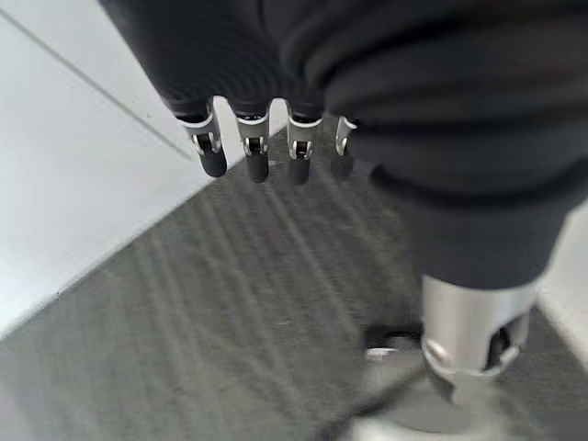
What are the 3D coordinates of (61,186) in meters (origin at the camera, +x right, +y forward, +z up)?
(-0.439, 0.531, 0.092)

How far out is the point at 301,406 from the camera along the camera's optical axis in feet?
1.688

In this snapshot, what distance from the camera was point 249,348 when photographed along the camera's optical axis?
0.560 metres

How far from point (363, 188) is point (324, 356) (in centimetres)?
32.9

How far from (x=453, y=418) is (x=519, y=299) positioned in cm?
17.0

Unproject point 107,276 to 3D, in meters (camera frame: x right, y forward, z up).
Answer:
(-0.471, 0.708, -0.099)

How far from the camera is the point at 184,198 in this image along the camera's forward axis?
703mm

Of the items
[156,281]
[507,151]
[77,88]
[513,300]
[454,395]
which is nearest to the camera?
[507,151]

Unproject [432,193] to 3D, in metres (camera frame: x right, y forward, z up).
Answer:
(0.026, 0.056, 0.008)

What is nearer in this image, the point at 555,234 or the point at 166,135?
the point at 555,234

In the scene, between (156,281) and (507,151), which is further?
(156,281)

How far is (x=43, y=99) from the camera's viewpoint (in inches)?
15.93

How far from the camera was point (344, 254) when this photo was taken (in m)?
0.553

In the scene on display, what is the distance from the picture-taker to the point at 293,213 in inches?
23.85

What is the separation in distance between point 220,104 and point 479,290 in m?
0.570

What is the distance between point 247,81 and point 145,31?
26 millimetres

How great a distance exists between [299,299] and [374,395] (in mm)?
323

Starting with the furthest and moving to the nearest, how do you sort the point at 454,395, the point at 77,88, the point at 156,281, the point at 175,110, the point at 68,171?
1. the point at 156,281
2. the point at 68,171
3. the point at 77,88
4. the point at 454,395
5. the point at 175,110

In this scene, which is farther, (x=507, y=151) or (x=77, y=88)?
(x=77, y=88)

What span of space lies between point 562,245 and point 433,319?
0.381 metres

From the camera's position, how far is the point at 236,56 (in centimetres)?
7.0

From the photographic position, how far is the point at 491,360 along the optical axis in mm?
99

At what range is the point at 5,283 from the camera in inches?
26.29
